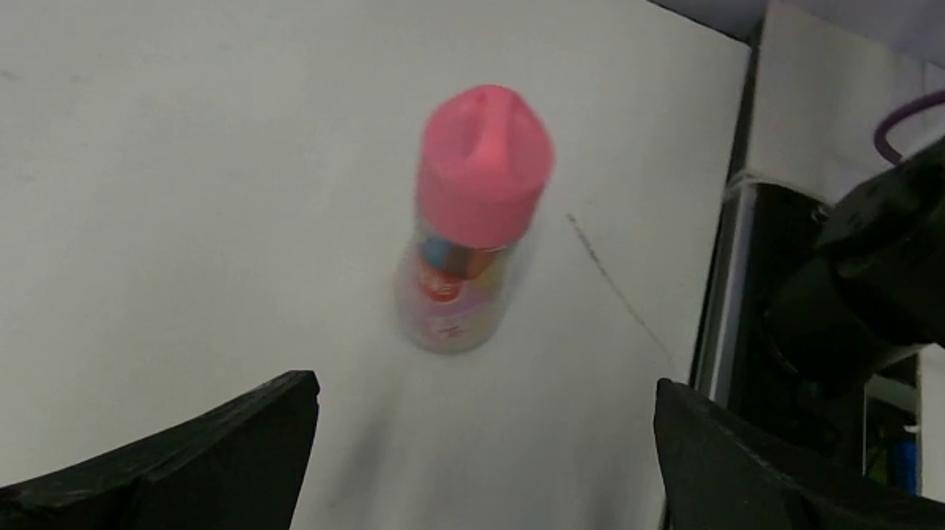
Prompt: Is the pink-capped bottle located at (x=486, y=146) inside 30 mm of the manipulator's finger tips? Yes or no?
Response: no

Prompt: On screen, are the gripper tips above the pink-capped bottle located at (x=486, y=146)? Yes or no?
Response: no

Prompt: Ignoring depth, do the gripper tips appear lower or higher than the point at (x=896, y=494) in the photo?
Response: higher

